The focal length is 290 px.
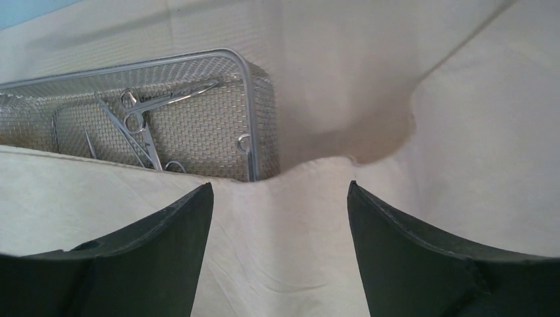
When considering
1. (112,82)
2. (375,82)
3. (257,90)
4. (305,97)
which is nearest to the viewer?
(257,90)

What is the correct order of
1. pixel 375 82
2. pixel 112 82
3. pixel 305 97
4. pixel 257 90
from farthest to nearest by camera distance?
pixel 112 82 > pixel 305 97 > pixel 375 82 > pixel 257 90

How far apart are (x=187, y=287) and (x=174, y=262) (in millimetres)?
20

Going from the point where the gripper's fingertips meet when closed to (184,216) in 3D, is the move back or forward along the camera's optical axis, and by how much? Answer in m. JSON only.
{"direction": "back", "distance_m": 0.045}

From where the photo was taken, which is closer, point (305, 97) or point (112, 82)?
point (305, 97)

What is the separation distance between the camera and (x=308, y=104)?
0.875ft

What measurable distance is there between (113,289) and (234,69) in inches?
9.66

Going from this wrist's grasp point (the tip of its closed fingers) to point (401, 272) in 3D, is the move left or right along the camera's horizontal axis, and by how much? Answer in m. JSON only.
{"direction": "right", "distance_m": 0.037}

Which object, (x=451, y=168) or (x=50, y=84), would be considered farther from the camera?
(x=50, y=84)

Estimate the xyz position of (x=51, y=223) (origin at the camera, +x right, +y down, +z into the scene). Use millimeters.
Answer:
(-280, 79, 341)

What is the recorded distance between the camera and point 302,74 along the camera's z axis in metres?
0.265

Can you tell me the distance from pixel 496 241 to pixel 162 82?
0.350 metres

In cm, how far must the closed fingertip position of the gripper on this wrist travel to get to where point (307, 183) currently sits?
12.5

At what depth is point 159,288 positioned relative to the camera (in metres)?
0.084

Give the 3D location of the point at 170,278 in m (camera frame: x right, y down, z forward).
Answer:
(-0.037, 0.039, 0.093)

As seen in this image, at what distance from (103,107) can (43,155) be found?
0.094 metres

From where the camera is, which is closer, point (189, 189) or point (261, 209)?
point (261, 209)

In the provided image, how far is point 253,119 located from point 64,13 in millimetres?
316

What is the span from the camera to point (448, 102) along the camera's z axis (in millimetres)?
231

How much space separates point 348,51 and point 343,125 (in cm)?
6.5

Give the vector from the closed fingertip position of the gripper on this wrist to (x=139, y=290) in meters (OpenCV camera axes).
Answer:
(-0.035, 0.017, -0.078)

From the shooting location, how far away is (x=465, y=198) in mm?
235

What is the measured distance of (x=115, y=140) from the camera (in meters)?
0.344

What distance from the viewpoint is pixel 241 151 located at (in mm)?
294

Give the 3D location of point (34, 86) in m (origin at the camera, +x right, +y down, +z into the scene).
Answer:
(-0.293, -0.085, 0.332)

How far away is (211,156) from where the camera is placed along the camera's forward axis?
0.306 meters

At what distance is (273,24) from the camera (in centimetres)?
26.7
